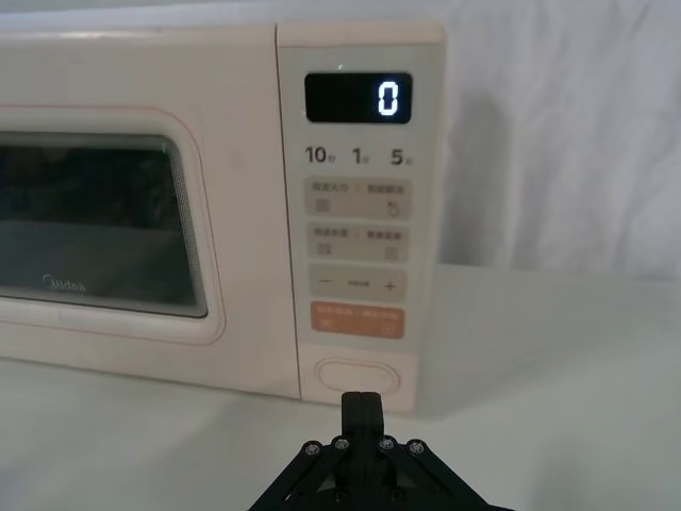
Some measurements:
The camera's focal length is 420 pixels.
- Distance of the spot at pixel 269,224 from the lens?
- 10 in.
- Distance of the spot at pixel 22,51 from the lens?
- 9 in.
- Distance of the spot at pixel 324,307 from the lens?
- 10 in.
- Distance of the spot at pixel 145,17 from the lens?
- 22 in.
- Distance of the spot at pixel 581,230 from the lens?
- 22 in.
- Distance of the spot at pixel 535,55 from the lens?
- 19 in.
